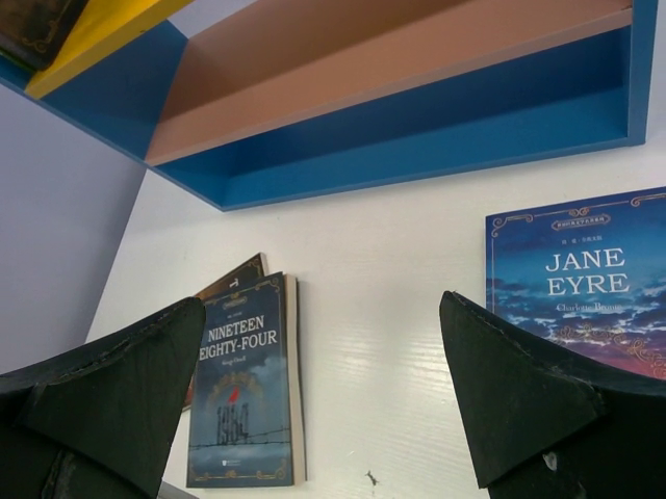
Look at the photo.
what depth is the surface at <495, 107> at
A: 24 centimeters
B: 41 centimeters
B: 41 centimeters
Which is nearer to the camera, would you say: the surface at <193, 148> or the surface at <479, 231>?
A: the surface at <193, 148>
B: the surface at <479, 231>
B: the surface at <479, 231>
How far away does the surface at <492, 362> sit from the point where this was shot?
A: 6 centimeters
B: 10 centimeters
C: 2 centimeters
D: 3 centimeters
B: 10 centimeters
